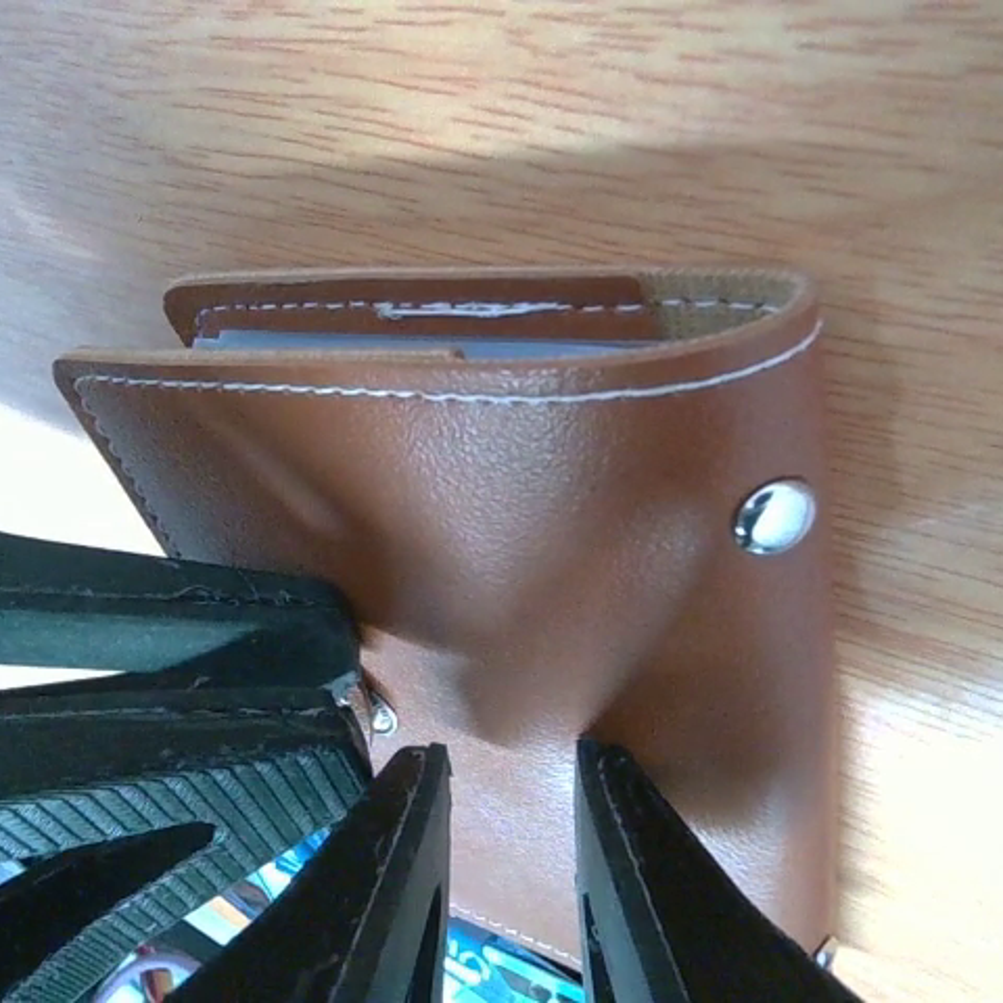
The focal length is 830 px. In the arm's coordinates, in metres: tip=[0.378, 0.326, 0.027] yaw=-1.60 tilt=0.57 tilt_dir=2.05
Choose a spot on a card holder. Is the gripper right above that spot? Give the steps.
Card holder: at (577, 544)
Going straight down, the gripper lands at: (529, 760)
Gap right in the image ≈ 0.005 m
Gap up in the image ≈ 0.039 m
Image right, in the arm's axes = (cos(yaw), sin(yaw)) = (cos(-1.60), sin(-1.60)) = (-0.029, -1.000)
Image up, in the arm's axes = (-sin(yaw), cos(yaw)) = (1.000, -0.029)
Move = gap right × image right + gap up × image up = 0.005 × (-0.029, -1.000) + 0.039 × (1.000, -0.029) = (0.039, -0.006) m
Target = tip + move = (0.378, 0.326) + (0.039, -0.006) = (0.417, 0.320) m
Length of the move = √(0.039² + (-0.006)²) = 0.039 m
Lined up (within 0.02 m)? 0.039 ≥ 0.02, so no
